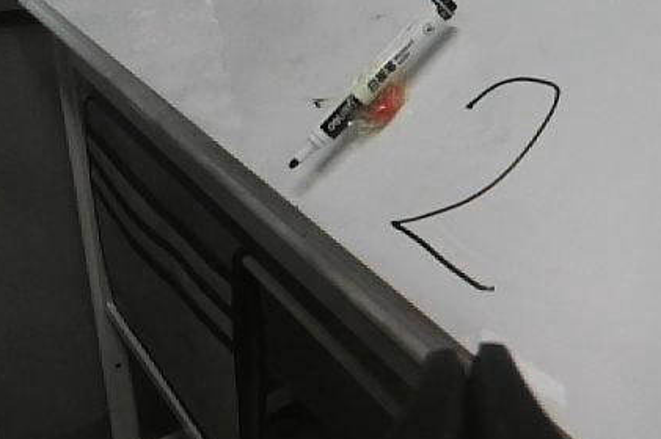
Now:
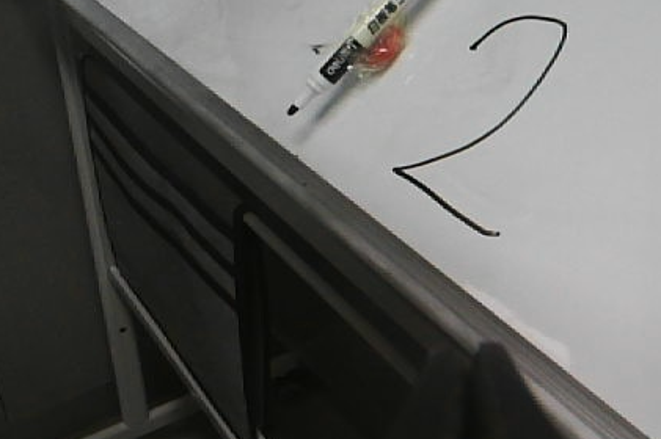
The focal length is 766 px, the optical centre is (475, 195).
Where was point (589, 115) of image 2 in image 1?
[579, 175]
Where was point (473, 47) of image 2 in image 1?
[469, 106]
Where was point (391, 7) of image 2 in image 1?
[391, 66]
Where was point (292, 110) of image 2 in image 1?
[293, 163]
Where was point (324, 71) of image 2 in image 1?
[324, 127]
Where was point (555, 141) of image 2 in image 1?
[546, 200]
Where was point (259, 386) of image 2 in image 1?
[255, 426]
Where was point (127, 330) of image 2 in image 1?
[123, 365]
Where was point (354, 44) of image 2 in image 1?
[354, 102]
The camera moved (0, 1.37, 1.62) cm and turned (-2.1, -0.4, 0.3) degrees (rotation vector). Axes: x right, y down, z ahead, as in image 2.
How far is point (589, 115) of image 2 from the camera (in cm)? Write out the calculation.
In image 1: (579, 175)
Lens distortion: small
With the camera's turn undone = (579, 175) rotated by (2.1, 0.4, -0.3) degrees = (584, 146)
Disparity in y = 146 − 115 = 31 px
Pixels from centre = 146 − 195 = -49 px
Depth = (focal length × move down − pixels from centre × move ahead) ÷ disparity = (766 × 1.37 − (-49) × 1.62) ÷ 31 = (1049.42 − (-79.38)) ÷ 31 = 1128.8 ÷ 31 = 36.4 cm
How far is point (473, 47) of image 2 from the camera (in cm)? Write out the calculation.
In image 1: (469, 106)
Lens distortion: small
With the camera's turn undone = (469, 106) rotated by (2.1, 0.4, -0.3) degrees = (474, 77)
Disparity in y = 77 − 47 = 30 px
Pixels from centre = 77 − 195 = -118 px
Depth = (focal length × move down − pixels from centre × move ahead) ÷ disparity = (766 × 1.37 − (-118) × 1.62) ÷ 30 = (1049.42 − (-191.16)) ÷ 30 = 1240.58 ÷ 30 = 41.4 cm
